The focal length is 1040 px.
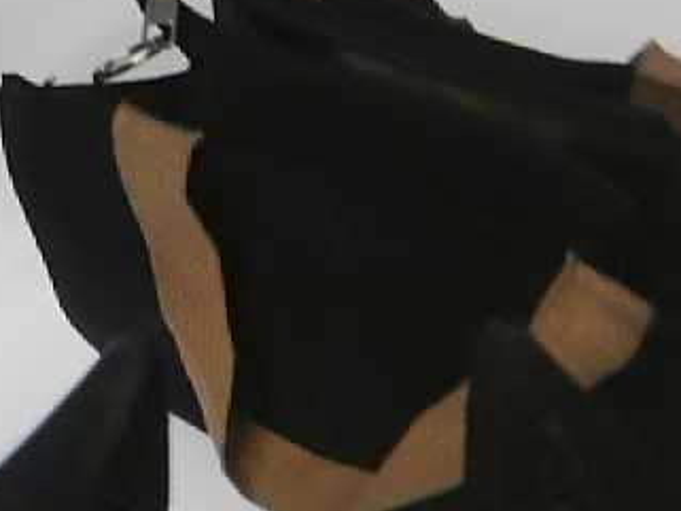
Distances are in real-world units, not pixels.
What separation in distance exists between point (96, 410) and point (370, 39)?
20.4 centimetres

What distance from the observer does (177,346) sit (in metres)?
0.374

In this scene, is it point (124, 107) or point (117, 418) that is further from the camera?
point (124, 107)

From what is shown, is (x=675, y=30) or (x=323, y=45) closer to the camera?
(x=323, y=45)

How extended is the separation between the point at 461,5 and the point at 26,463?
1.449 ft

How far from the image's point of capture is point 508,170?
271mm

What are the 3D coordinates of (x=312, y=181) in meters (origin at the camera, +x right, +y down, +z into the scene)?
(-0.008, -0.021, 0.291)

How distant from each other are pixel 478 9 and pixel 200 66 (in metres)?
0.250

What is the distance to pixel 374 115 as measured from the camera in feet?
0.903

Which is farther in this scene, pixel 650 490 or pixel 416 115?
pixel 416 115

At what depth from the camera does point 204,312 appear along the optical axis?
1.076ft

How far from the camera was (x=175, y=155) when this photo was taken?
0.285 meters

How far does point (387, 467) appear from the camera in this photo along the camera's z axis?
0.338 meters

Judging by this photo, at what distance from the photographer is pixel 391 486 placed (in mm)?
337

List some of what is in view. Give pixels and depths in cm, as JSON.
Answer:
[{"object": "bag", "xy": [389, 219], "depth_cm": 29.2}]

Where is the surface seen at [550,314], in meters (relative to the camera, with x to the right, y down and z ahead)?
(0.053, 0.015, 0.266)

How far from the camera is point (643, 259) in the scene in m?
0.287

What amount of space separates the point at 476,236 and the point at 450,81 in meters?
0.043
